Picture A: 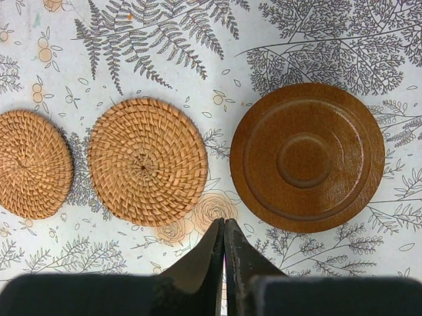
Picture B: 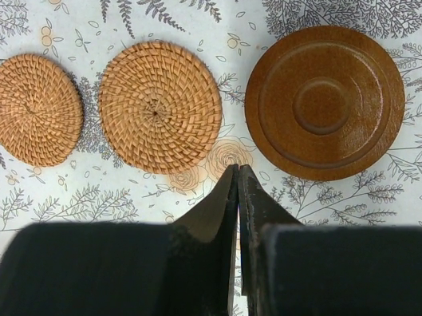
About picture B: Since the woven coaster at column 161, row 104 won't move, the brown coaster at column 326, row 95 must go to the left in the image to meet it.
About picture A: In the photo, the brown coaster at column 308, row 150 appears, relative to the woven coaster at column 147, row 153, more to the right.
